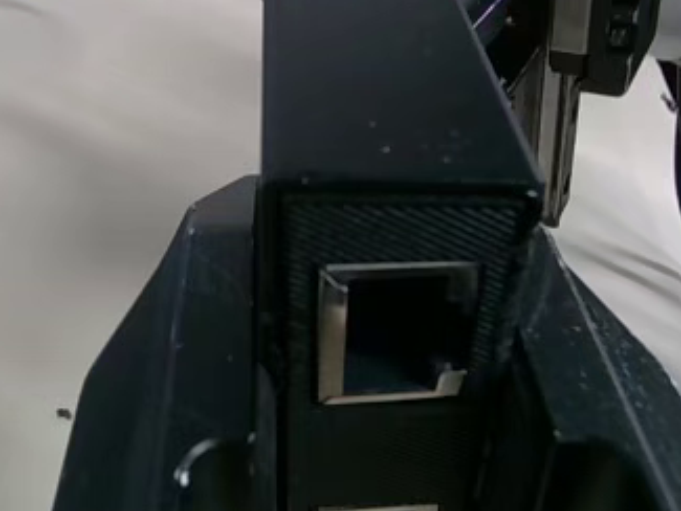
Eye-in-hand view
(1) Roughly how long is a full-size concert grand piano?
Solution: About 2.7 metres (9 feet)
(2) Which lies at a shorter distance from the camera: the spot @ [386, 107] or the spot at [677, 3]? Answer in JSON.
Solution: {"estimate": "spot @ [386, 107]"}
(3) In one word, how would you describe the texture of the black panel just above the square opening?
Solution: Ridged
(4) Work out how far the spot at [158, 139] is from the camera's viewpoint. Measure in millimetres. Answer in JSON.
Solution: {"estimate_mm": 309}
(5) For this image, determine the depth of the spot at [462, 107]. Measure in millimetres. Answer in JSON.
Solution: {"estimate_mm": 70}
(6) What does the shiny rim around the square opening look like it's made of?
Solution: It looks like it's made of metal.
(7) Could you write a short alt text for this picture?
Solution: Close-up of black robot parts with a square opening in the middle, above a pale surface.
